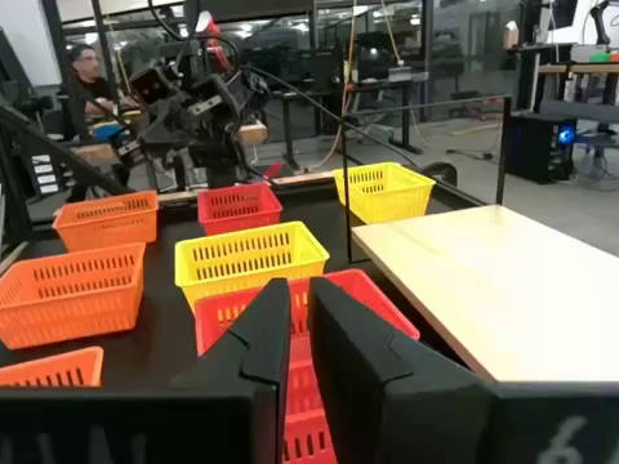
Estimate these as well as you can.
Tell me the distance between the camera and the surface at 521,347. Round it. about 30 centimetres
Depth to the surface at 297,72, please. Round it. about 363 centimetres
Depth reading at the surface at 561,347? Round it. about 30 centimetres
